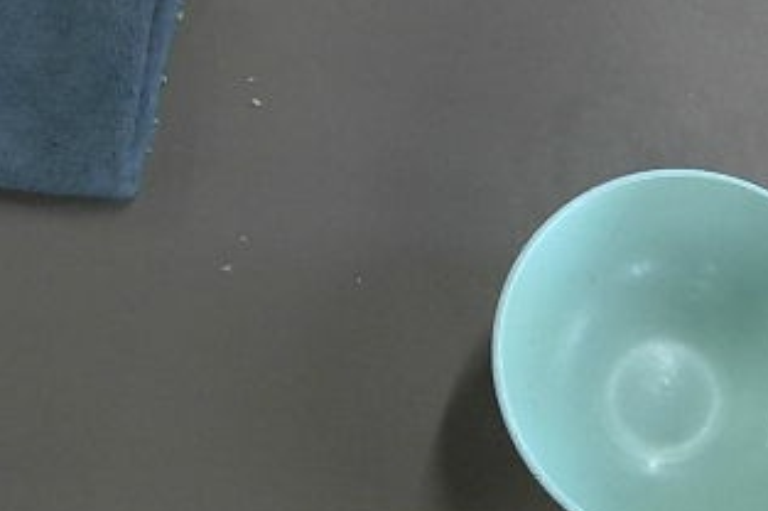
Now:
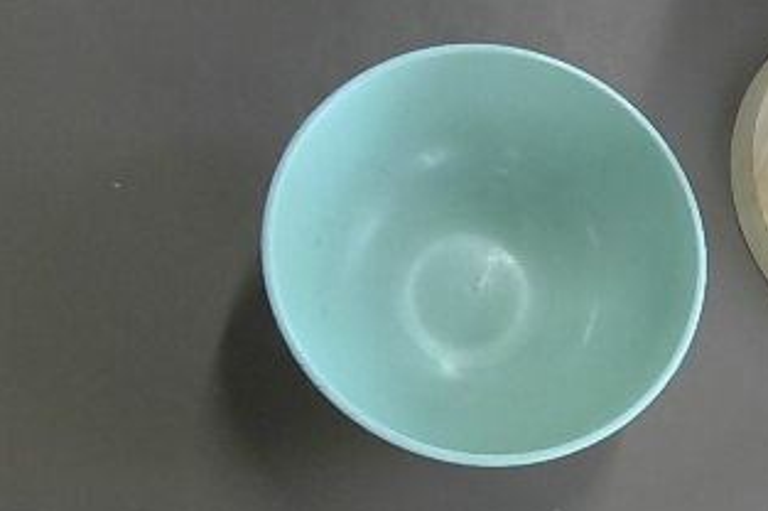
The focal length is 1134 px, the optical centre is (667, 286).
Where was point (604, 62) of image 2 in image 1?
out of view
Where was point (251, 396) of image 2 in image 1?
[463, 477]
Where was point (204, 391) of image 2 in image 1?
[424, 470]
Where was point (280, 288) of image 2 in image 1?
[505, 381]
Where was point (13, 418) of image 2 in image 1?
[261, 484]
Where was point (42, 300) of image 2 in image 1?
[292, 380]
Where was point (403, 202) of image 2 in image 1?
[607, 308]
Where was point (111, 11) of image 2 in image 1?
[362, 126]
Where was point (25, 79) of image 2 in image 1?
[288, 184]
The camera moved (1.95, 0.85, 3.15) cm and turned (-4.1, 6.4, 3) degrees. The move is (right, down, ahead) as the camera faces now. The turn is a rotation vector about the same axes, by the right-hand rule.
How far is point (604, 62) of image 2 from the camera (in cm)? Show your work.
Same point in image 1: out of view, so can't triangulate
Depth ≈ 43.6 cm
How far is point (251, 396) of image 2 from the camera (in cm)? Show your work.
Same point in image 1: (463, 477)
Lens distortion: small
With the camera's turn undone = (463, 477) rotated by (4.1, -6.4, -3) degrees = (340, 412)
Disparity in x = 340 - 251 = 89 px
Pixels from centre = 340 - 667 = -327 px
Depth = (focal length × move right - pixels from centre × move ahead) / disparity = (1134 × 1.95 - (-327) × 3.15) / 89 = (2211.3 - (-1030.05)) / 89 = 3241.35 / 89 = 36.4 cm
